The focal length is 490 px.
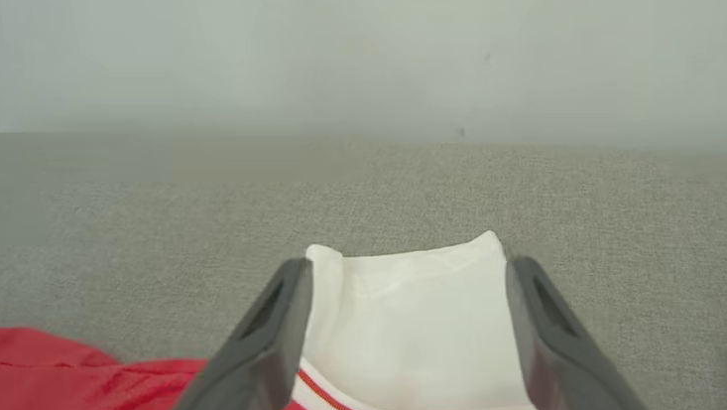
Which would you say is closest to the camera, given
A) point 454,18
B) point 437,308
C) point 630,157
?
point 437,308

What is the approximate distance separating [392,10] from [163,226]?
26.2cm

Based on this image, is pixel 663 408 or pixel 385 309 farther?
pixel 385 309

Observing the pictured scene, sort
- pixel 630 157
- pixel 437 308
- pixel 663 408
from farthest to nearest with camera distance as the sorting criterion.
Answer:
pixel 630 157 → pixel 437 308 → pixel 663 408

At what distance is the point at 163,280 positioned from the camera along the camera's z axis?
0.297m

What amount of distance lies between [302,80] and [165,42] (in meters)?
0.148

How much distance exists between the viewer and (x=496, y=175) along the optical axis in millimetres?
323

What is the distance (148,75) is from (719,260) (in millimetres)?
572

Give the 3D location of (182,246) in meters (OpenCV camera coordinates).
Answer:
(-0.110, 0.026, 0.314)

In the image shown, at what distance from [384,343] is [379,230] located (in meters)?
0.084

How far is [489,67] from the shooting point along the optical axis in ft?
1.459

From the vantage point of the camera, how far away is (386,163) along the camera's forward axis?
35.1 cm

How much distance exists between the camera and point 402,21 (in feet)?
1.443

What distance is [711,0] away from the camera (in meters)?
0.347

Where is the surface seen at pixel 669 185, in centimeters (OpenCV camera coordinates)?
(19.5, -1.3, 28.8)

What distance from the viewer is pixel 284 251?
11.63 inches

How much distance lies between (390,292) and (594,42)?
11.82 inches

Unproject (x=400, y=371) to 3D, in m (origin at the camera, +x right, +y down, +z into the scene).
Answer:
(0.017, 0.075, 0.216)

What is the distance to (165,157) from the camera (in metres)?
0.399

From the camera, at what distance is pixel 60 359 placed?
25.1 cm

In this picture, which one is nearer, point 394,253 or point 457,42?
point 394,253

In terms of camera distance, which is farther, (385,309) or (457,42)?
(457,42)

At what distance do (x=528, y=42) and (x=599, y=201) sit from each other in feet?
0.633
